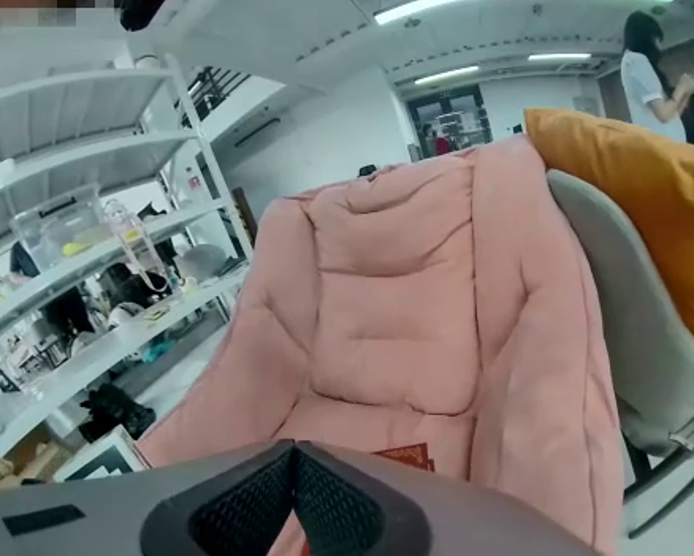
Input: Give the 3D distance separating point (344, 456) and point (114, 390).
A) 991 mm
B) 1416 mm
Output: B
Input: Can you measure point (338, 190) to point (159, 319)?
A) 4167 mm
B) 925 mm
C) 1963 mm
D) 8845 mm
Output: B
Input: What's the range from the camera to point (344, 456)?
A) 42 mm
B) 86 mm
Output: B
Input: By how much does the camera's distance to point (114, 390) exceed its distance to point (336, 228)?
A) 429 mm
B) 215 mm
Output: B
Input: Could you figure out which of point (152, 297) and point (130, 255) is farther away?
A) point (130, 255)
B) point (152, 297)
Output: B
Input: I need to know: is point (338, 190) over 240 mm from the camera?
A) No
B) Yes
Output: B
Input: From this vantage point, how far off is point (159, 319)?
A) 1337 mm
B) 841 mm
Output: B
